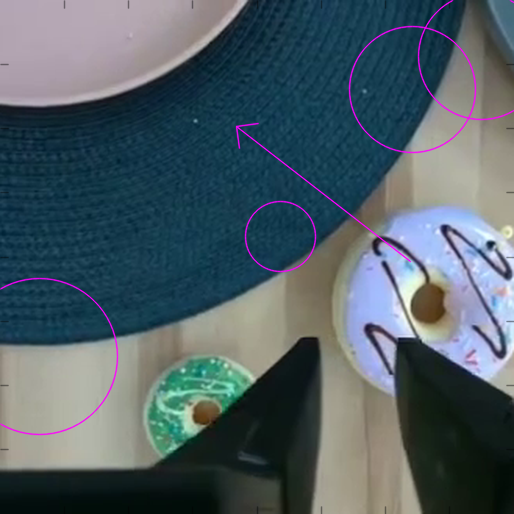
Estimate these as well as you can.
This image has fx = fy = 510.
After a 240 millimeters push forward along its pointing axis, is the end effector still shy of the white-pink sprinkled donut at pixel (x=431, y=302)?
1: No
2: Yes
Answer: 1: No
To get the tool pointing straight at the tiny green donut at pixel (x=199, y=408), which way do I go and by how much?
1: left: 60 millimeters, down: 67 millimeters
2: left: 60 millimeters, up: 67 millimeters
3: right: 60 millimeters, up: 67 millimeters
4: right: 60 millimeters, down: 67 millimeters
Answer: 1: left: 60 millimeters, down: 67 millimeters
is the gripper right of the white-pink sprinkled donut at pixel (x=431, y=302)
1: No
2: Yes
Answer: 1: No
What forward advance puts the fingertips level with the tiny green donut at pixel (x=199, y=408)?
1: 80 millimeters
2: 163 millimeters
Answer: 1: 80 millimeters
